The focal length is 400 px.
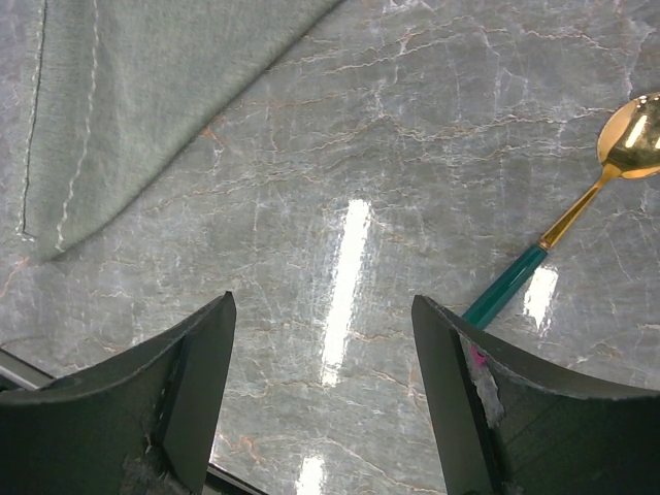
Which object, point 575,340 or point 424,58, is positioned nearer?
point 575,340

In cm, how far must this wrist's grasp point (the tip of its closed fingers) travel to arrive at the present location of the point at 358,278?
15.4

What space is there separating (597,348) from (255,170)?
10.62 inches

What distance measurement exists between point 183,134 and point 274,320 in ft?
0.60

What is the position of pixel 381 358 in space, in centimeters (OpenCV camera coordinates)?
(3.9, 8.1, 29.8)

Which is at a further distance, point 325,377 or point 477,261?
point 325,377

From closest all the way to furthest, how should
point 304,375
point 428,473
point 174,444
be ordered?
point 174,444 → point 428,473 → point 304,375

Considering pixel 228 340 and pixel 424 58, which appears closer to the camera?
pixel 228 340

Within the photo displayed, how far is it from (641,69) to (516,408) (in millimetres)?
247

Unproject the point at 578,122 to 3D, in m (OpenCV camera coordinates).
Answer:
(0.149, -0.075, 0.238)

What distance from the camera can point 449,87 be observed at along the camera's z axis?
265 mm

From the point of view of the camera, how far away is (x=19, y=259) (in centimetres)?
46.8

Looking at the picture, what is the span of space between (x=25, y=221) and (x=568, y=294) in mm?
541

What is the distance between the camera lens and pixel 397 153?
0.926ft

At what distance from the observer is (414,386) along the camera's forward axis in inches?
11.42

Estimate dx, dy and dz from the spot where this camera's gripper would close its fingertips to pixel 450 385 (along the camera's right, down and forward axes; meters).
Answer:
(0.034, 0.015, -0.044)

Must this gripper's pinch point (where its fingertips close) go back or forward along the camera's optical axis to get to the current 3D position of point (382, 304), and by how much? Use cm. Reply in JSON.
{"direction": "forward", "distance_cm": 14.6}

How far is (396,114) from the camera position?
0.28m

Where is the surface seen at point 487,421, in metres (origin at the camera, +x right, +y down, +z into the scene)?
(0.033, 0.035, 0.082)

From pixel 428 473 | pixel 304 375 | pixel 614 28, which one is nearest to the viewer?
pixel 614 28

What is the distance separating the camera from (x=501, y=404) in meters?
0.07

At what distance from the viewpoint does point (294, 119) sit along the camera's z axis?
12.28 inches

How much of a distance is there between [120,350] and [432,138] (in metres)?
0.36

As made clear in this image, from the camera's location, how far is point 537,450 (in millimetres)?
62

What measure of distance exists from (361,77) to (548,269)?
0.18m

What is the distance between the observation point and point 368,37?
0.28 m

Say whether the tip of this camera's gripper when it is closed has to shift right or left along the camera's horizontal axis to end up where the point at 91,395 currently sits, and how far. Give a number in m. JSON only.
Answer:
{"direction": "left", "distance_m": 0.035}
